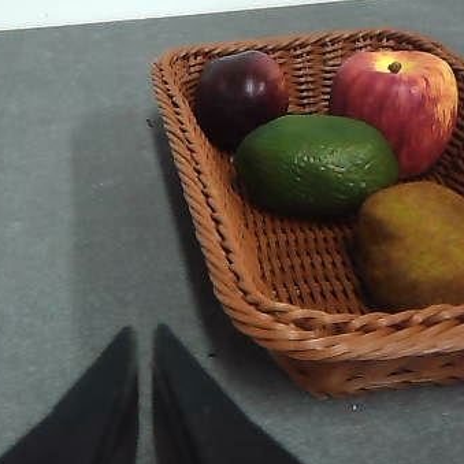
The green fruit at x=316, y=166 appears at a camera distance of 315mm.
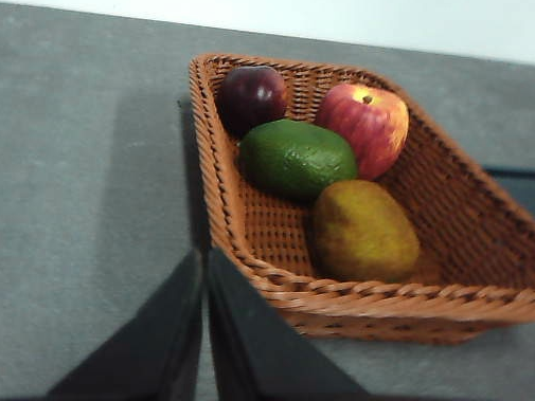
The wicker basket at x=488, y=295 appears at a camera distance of 224mm.
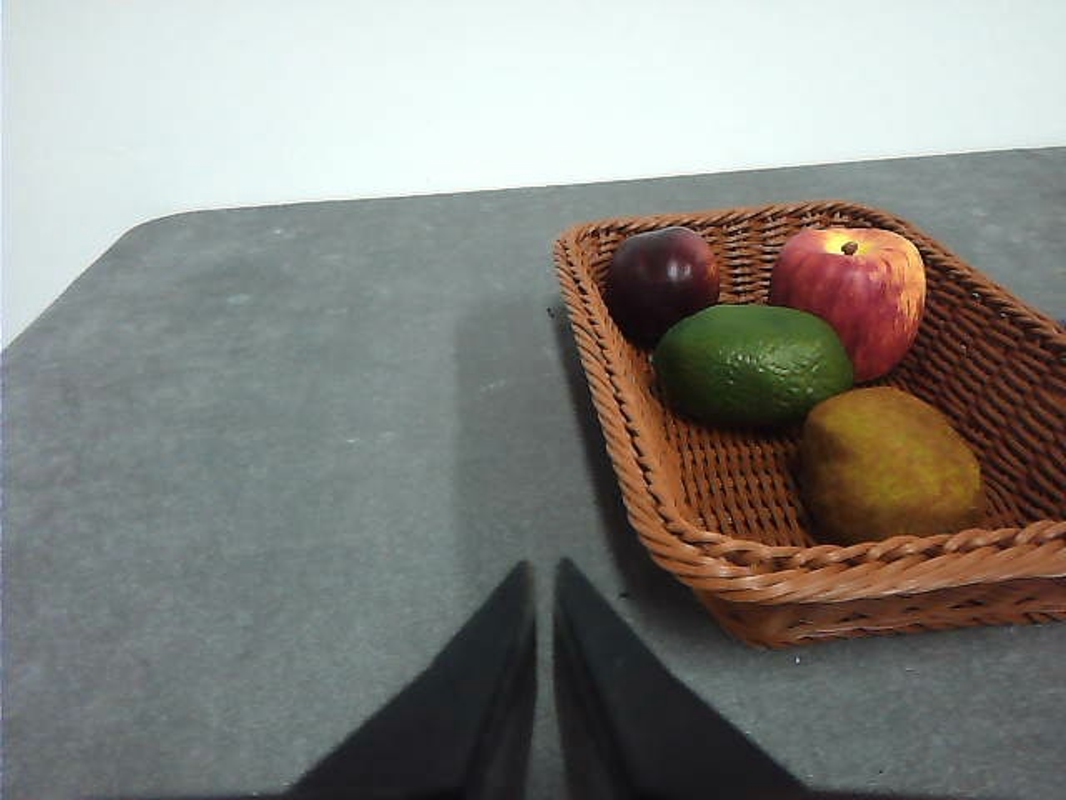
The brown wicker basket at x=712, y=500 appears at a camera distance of 305mm.
